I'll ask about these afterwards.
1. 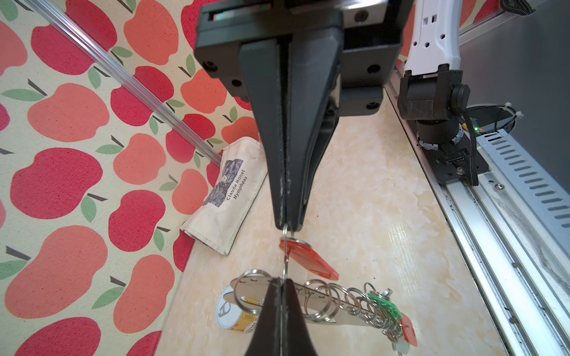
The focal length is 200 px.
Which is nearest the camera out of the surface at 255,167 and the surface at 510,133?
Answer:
the surface at 510,133
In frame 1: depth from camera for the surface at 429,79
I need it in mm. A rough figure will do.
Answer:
roughly 301 millimetres
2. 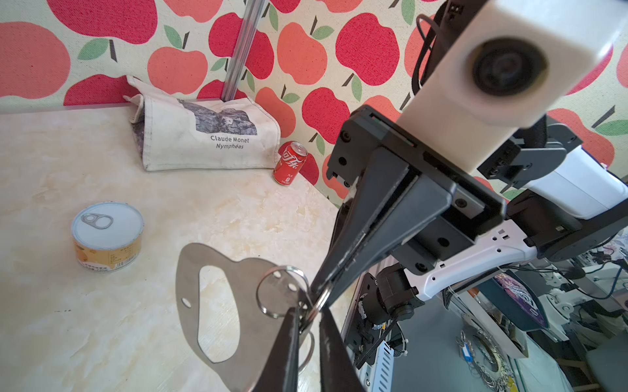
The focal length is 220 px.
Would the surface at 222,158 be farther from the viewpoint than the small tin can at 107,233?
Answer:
yes
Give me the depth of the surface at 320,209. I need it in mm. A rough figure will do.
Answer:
roughly 684 millimetres
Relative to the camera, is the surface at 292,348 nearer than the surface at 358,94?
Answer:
yes
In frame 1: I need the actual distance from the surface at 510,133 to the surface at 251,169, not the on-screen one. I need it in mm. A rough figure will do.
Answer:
roughly 583 millimetres
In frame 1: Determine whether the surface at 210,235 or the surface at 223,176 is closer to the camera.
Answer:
the surface at 210,235
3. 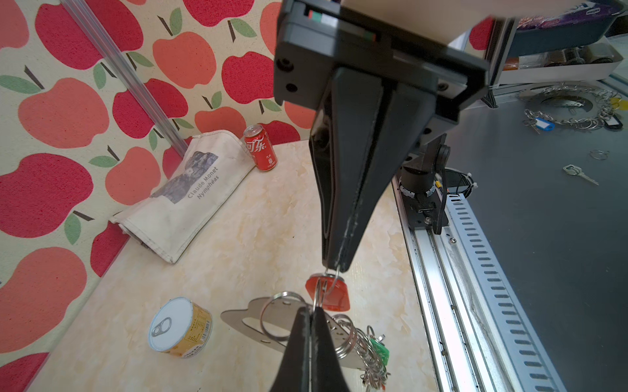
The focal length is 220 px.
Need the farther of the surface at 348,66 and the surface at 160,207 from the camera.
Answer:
the surface at 160,207
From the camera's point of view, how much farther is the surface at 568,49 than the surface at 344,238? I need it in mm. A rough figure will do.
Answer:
roughly 484 millimetres
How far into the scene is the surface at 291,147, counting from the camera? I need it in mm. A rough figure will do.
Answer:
roughly 706 millimetres
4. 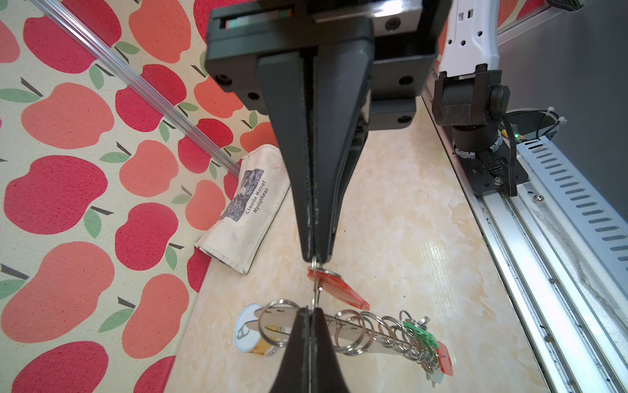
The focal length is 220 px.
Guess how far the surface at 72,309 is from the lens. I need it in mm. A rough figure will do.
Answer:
roughly 471 millimetres
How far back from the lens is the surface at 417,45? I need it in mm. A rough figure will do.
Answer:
roughly 92 millimetres
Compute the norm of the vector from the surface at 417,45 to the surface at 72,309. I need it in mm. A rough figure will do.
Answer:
roughly 733 millimetres
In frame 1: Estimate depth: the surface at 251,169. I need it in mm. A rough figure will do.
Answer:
roughly 659 millimetres
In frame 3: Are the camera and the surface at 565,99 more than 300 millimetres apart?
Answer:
yes
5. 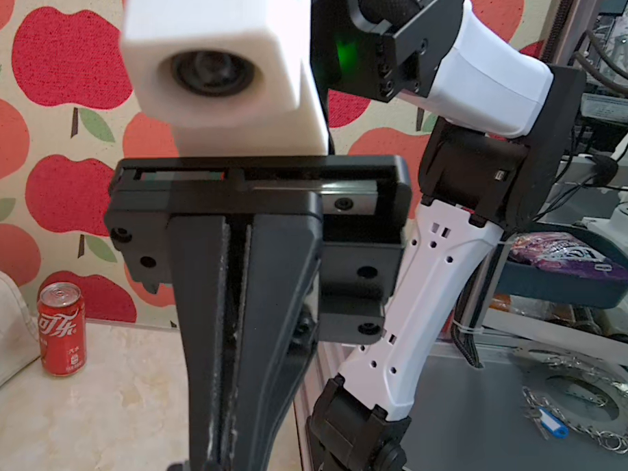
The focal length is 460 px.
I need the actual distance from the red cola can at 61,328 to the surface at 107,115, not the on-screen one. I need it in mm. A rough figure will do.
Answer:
roughly 302 millimetres
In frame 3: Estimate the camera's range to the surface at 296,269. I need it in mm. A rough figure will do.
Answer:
roughly 429 millimetres
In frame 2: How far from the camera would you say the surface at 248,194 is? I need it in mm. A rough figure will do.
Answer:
roughly 566 millimetres
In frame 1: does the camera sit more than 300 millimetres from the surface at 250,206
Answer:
yes
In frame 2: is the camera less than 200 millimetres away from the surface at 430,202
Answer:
yes
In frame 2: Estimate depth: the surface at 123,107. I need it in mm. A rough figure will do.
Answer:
roughly 535 millimetres
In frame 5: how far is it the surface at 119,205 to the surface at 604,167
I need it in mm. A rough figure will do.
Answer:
roughly 773 millimetres
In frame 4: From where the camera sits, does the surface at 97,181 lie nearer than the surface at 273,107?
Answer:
no
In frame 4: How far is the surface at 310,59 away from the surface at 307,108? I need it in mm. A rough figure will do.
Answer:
roughly 18 millimetres
